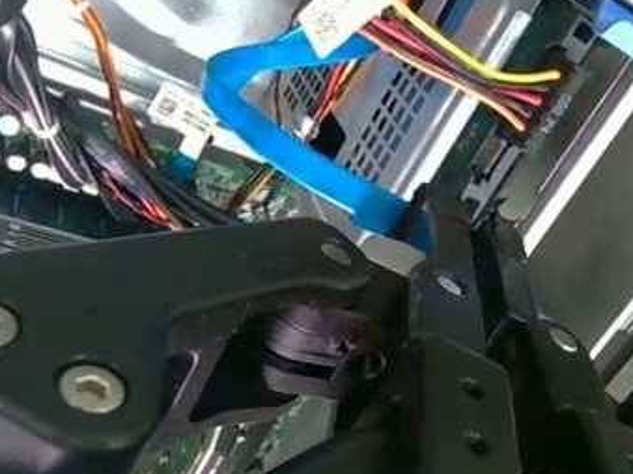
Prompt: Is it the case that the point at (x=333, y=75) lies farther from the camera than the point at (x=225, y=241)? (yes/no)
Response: Yes

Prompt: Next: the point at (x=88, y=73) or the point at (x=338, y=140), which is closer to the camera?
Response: The point at (x=338, y=140) is closer to the camera.

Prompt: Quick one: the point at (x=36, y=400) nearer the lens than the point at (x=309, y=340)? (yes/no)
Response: Yes

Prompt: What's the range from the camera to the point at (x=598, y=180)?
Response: About 267 mm.

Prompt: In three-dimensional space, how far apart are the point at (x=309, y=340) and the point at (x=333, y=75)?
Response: My estimate is 161 mm.

